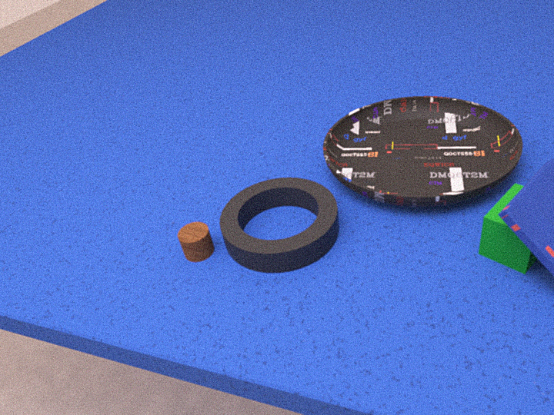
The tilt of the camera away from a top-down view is 52°.
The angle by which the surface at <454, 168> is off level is 0°.
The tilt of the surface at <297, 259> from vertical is 0°.
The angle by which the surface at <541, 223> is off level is 38°.
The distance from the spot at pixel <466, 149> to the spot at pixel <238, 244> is 26.8 cm.
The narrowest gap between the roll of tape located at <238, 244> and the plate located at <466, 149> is 1.9 cm.
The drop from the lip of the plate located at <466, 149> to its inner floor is 2.1 cm.
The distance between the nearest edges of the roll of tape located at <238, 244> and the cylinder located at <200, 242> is 1.1 cm.
